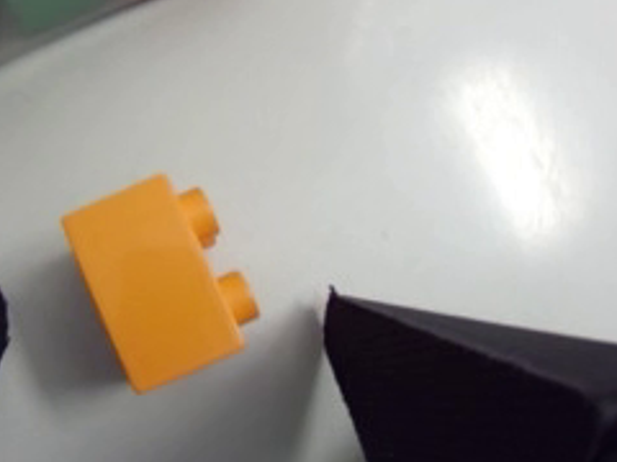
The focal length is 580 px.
In terms of distance to the camera, which is greater: the orange duplo brick or pixel <443, 268>? Write 'can't see it' for anything that's not in the picture. Answer: Pixel <443, 268>
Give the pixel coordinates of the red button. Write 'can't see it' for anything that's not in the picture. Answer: can't see it
